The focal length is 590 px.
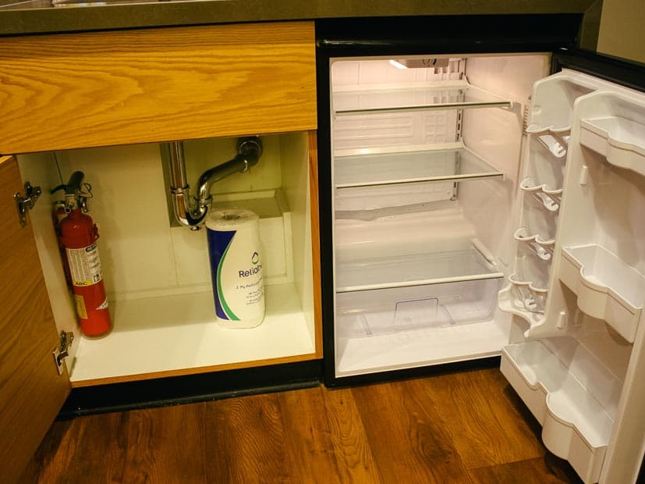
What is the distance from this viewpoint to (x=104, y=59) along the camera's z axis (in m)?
1.08

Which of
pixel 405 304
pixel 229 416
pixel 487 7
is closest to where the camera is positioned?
pixel 487 7

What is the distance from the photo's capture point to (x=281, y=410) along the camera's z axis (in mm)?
1440

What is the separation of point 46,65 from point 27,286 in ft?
1.37

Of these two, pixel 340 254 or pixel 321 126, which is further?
pixel 340 254

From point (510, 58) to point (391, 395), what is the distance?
0.88 meters

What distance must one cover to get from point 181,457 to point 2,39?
901 mm

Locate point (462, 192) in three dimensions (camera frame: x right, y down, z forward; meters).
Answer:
(0.43, -0.15, 1.82)

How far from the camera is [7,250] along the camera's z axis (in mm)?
1077

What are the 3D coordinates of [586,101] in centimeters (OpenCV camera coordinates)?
(46, -25, 103)

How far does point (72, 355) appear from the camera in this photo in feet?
4.80

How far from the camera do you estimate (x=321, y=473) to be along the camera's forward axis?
126cm

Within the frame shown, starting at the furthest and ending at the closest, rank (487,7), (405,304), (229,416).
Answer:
1. (405,304)
2. (229,416)
3. (487,7)

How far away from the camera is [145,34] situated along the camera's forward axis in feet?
3.52

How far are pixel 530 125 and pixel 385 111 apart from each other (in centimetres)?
33

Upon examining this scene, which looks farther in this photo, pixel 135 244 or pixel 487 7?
pixel 135 244

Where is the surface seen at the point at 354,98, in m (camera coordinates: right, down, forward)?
(0.09, -0.40, 1.65)

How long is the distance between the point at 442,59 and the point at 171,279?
3.17ft

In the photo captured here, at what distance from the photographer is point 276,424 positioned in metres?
1.40

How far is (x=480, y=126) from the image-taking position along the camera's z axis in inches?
65.2

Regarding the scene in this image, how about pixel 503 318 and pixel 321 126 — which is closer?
pixel 321 126

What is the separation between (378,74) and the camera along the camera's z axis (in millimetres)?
1710

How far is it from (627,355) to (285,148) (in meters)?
0.95
